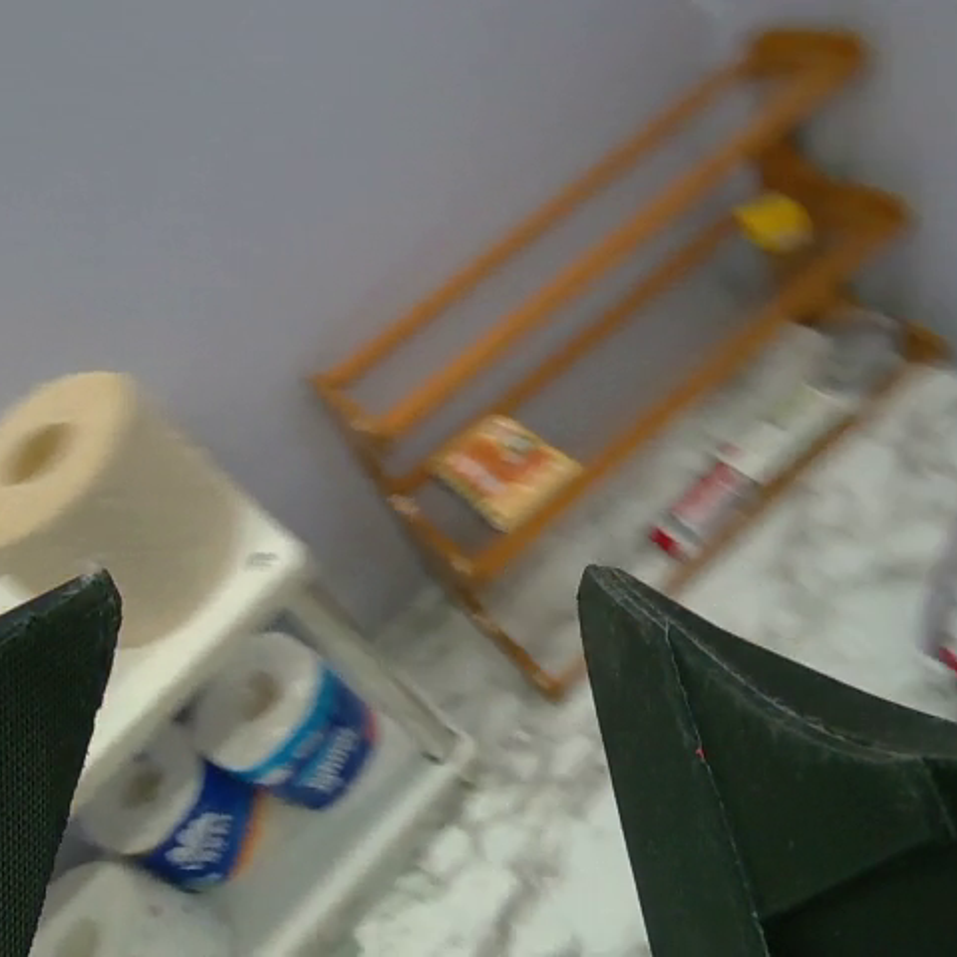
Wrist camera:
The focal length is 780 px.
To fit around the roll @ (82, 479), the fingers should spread 15 centimetres.
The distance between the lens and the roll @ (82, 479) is 36 centimetres.
